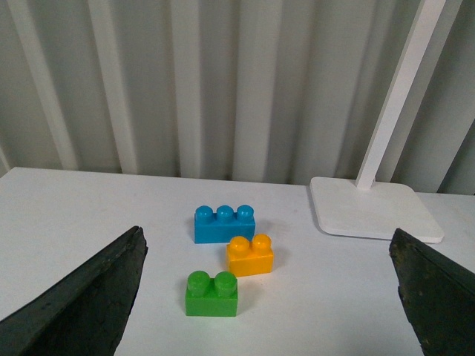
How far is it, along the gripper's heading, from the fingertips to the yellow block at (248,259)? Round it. I'd say 0.23 meters.
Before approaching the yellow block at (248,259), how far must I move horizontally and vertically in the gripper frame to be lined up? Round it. Shift 0.01 meters right and 0.23 meters down.
